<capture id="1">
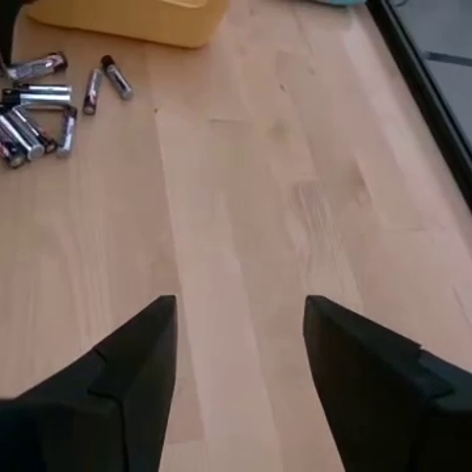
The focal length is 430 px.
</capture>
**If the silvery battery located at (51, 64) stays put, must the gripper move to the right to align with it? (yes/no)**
no

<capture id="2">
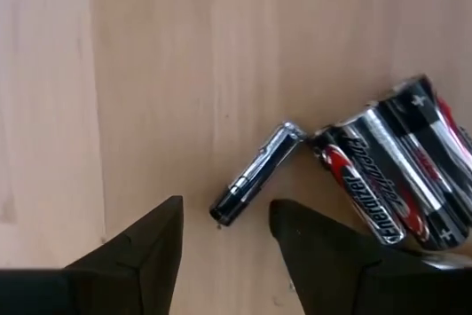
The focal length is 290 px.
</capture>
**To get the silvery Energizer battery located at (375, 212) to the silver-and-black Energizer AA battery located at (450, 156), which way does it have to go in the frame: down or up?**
up

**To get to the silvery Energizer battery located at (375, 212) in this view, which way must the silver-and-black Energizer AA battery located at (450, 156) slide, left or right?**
left

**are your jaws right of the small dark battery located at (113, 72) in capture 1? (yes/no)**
yes

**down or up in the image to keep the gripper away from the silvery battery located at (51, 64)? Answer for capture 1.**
down

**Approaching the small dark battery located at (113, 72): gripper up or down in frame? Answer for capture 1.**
up

